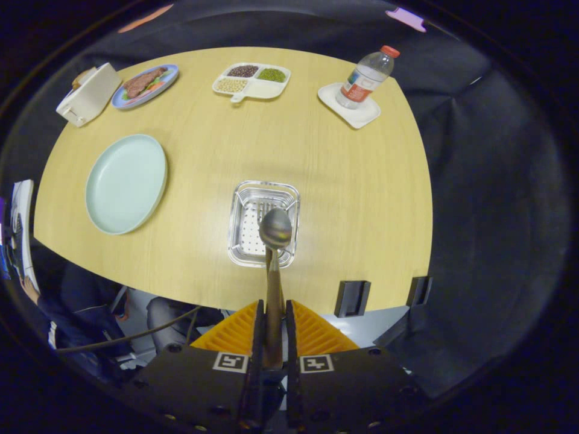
Work out how far the spot at <371, 261> is from the camera's viewpoint. In centimeters, please. A rough figure will do. Digits only.
Answer:
33
Depth of the spot at <342, 104> from the viewer? In centimeters, please. A rough figure will do. Digits only.
Answer:
35
camera to the spot at <338, 144> distance pls
In centimeters, please. A rough figure will do. Digits only.
Answer:
35
For this image, is the camera closer to the spot at <347, 92> or not, when compared with the spot at <431, 147>?
Answer:
Yes
How far is the spot at <332, 306> from me, looking through this camera? In centimeters, please. A rough figure will do. Digits only.
Answer:
31
Please report the distance between the lens and the spot at <342, 269>. In centimeters, please. A rough figure will do. Digits only.
Answer:
32
Judging from the image, how far is the spot at <332, 306> from the spot at <342, 269>? In centimeters, please. A rough figure will do. Digits only.
Answer:
8
What distance is there between the spot at <431, 147> and the spot at <347, 92>? In centimeters, please. A rough figure will do. Digits only.
Answer:
72
